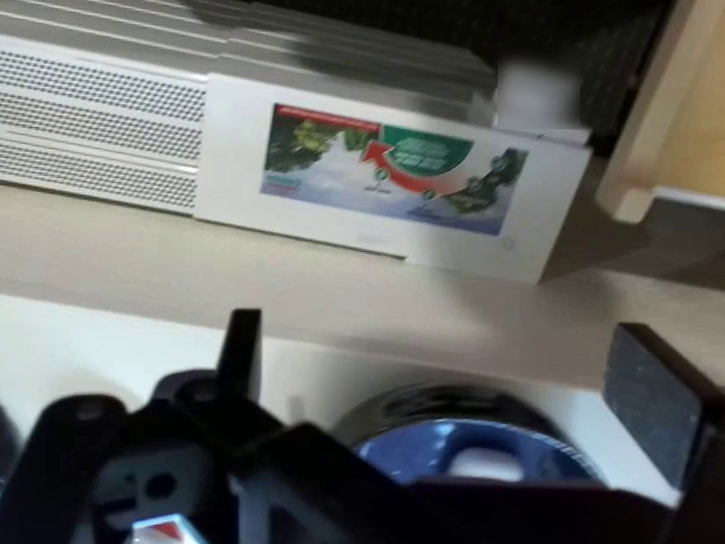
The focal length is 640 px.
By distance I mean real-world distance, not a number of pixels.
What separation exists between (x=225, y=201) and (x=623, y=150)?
0.30 meters

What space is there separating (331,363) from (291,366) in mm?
25

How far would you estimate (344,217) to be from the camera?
53.7cm

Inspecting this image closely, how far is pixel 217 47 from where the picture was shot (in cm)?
56.9

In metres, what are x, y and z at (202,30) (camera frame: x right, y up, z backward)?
(-0.162, 0.244, -0.635)

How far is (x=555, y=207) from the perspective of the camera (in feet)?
1.80

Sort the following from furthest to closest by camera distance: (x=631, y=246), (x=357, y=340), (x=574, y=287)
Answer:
(x=631, y=246), (x=574, y=287), (x=357, y=340)

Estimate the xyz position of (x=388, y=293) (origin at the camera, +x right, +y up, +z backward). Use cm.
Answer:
(1.9, -1.6, -48.8)

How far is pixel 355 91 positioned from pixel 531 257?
8.19 inches

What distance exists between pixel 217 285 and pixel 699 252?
62.5 cm

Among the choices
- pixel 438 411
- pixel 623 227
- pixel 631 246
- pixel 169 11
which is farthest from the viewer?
pixel 623 227

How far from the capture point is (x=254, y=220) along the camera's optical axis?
20.90 inches

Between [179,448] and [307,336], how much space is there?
0.938ft

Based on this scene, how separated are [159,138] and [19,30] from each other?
128 millimetres

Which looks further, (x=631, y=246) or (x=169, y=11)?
(x=631, y=246)

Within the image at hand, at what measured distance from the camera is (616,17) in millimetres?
1060

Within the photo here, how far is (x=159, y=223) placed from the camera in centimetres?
51.4

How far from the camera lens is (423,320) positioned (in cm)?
46.0

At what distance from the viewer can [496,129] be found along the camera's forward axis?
0.52 meters

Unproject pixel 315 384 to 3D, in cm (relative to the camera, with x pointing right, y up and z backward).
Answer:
(-3.0, -7.1, -40.1)

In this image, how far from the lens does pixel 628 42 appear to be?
107.8 cm

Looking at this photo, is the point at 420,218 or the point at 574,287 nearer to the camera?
the point at 420,218
